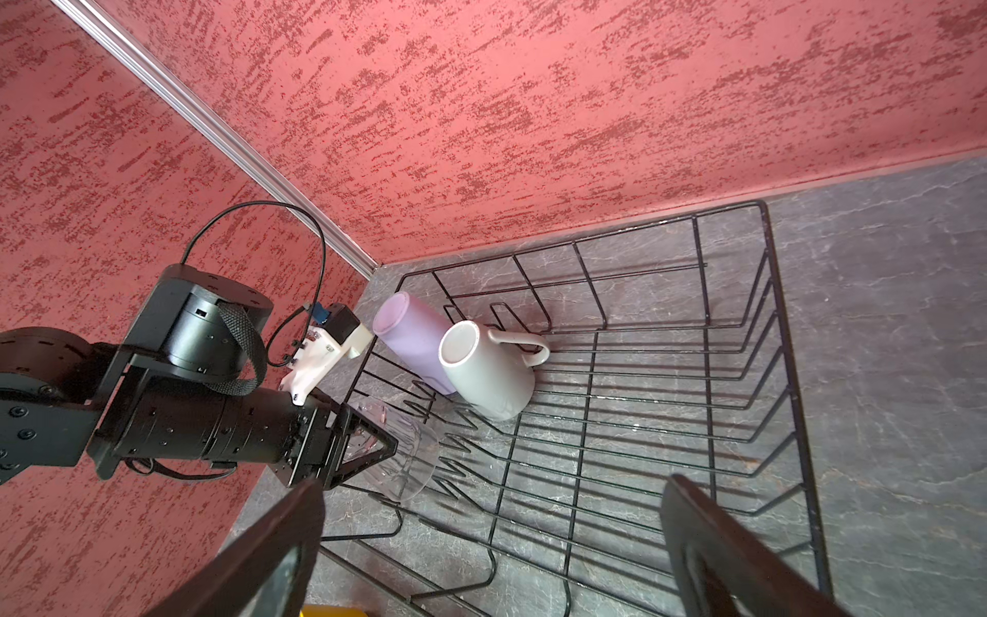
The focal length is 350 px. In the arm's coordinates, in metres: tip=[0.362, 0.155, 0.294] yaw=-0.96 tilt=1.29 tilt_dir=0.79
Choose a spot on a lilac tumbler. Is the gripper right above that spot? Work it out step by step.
Lilac tumbler: pixel (409, 326)
Going straight down, the gripper lands at: (683, 610)
Error right in the picture ≈ -0.190 m
Error up in the picture ≈ 0.237 m
Picture right, in the arm's axes = (cos(yaw), sin(yaw)) = (cos(-0.96), sin(-0.96)) = (0.574, -0.819)
Picture up, in the arm's axes = (-sin(yaw), cos(yaw)) = (0.819, 0.574)
Move = error right * picture right + error up * picture up = -0.190 * (0.574, -0.819) + 0.237 * (0.819, 0.574) = (0.085, 0.292) m
Target = tip + move = (0.362, 0.155) + (0.085, 0.292) = (0.447, 0.447) m
Length of the move = sqrt(0.085^2 + 0.292^2) = 0.304 m
Lined up (within 0.02 m)? 0.304 >= 0.02, so no
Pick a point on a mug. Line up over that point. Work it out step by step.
Mug: pixel (488, 369)
Going straight down, the gripper lands at: (683, 610)
Error right in the picture ≈ -0.105 m
Error up in the picture ≈ 0.175 m
Picture right, in the arm's axes = (cos(yaw), sin(yaw)) = (cos(-0.96), sin(-0.96)) = (0.574, -0.819)
Picture up, in the arm's axes = (-sin(yaw), cos(yaw)) = (0.819, 0.574)
Move = error right * picture right + error up * picture up = -0.105 * (0.574, -0.819) + 0.175 * (0.819, 0.574) = (0.083, 0.186) m
Target = tip + move = (0.362, 0.155) + (0.083, 0.186) = (0.445, 0.341) m
Length of the move = sqrt(0.083^2 + 0.186^2) = 0.204 m
Lined up before moving (within 0.02 m)? 0.204 >= 0.02, so no
